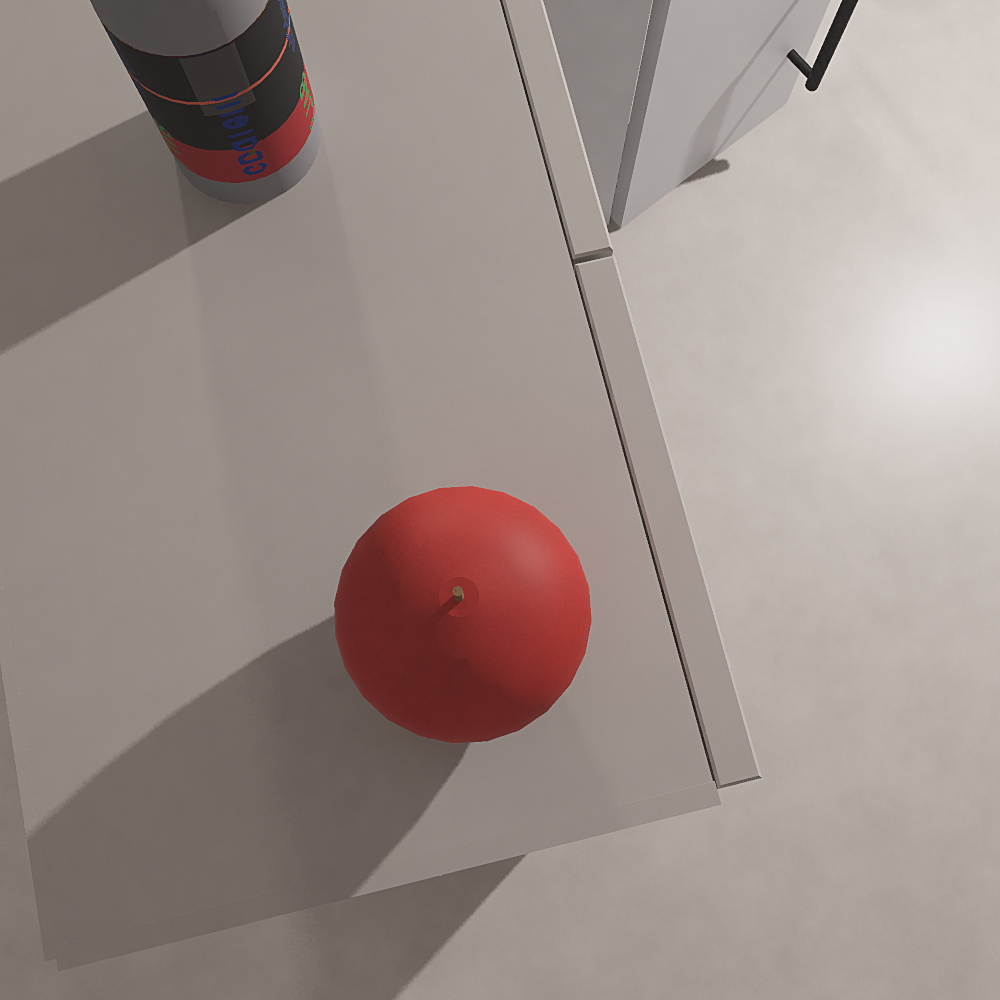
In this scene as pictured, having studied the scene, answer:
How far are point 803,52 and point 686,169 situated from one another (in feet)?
0.435

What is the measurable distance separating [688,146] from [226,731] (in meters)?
0.770

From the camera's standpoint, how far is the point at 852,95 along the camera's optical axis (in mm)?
1091

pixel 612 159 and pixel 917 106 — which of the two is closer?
pixel 612 159

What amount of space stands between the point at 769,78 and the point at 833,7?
0.176 m

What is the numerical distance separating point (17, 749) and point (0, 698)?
665 millimetres

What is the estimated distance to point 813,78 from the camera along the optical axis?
3.172 feet

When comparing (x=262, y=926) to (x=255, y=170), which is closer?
(x=255, y=170)

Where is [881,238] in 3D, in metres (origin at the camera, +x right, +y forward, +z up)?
(0.337, 1.060, 0.231)

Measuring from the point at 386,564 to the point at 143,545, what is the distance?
0.105 m

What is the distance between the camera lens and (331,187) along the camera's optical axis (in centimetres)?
40.7

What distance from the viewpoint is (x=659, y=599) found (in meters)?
0.376

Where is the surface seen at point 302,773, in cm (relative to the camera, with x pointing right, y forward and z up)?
(-6.0, 36.4, -8.3)

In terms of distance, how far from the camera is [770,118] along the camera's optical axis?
3.564 ft

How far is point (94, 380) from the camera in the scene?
39.2cm

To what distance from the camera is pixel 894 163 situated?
107.6 centimetres

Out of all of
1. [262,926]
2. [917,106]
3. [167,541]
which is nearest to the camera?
[167,541]

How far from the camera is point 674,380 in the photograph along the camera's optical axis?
1.032 m

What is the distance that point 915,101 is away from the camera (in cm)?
109.0

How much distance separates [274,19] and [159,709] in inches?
8.09

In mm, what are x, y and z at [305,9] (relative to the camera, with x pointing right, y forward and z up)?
(-68, 422, 172)

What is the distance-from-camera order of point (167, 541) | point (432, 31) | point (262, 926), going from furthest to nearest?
1. point (262, 926)
2. point (432, 31)
3. point (167, 541)

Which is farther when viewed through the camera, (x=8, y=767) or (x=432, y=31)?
(x=8, y=767)
